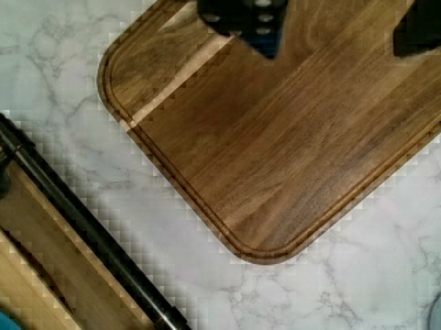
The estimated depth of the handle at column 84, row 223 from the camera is 39.8 centimeters.
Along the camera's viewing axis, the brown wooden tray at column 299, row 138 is 44.4 centimeters out.
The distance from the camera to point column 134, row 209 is 48.5 centimeters.
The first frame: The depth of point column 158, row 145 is 47.0 centimeters.
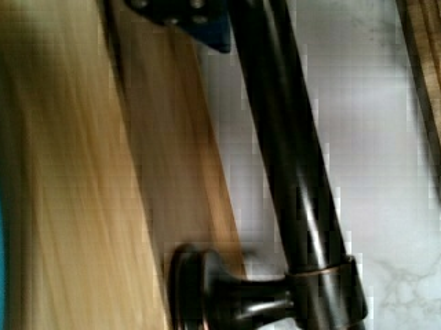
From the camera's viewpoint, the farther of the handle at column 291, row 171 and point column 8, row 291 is the handle at column 291, row 171.
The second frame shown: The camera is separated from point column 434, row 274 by 21.5 centimeters.
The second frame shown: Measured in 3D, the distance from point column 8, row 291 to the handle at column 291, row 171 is 8.8 centimeters.
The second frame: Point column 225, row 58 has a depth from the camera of 23.6 centimeters.
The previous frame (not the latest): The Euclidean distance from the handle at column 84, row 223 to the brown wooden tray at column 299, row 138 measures 22.7 centimeters.
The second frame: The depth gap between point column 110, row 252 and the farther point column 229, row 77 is 12.4 centimeters.
